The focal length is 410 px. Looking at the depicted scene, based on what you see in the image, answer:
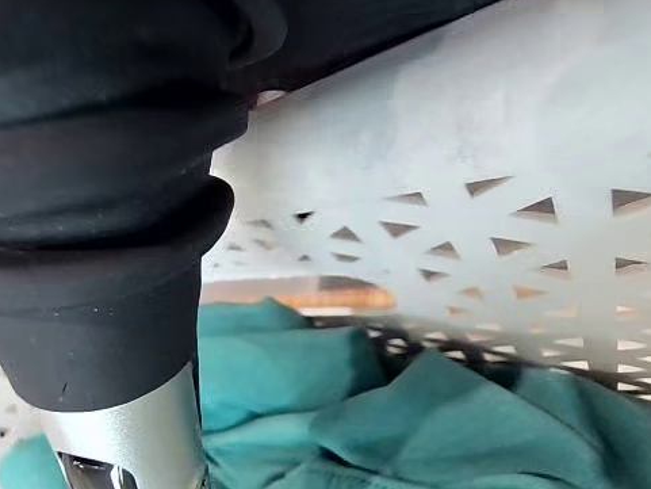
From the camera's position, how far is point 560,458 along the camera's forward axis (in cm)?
10.7

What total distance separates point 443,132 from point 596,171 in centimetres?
2.3

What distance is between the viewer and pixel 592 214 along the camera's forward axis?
0.074m

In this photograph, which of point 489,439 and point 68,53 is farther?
point 489,439

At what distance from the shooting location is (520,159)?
0.229ft

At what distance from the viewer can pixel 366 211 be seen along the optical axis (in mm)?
92

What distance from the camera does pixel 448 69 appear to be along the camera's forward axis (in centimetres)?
6.6

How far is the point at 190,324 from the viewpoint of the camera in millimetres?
63

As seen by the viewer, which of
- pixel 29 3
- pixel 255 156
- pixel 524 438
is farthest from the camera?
pixel 524 438

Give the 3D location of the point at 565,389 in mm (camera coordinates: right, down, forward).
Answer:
(69, 42, 123)

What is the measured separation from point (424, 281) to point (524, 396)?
5.2 centimetres

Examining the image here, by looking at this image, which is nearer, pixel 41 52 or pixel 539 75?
pixel 41 52

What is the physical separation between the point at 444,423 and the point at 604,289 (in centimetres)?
5.3

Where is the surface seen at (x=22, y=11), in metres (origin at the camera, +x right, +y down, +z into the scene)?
(-0.024, -0.018, 0.031)

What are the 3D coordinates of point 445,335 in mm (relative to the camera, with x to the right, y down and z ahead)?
(38, 29, 133)

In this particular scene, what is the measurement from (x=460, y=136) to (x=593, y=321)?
0.065 metres

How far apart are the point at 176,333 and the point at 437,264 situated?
6.0 cm

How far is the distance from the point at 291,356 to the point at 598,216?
0.092 meters

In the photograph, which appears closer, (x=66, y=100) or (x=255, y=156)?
(x=66, y=100)

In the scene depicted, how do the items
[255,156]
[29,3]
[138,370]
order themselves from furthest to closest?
1. [255,156]
2. [138,370]
3. [29,3]

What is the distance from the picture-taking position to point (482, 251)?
0.090m

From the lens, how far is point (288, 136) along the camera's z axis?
84 mm

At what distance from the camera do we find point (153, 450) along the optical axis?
0.205ft
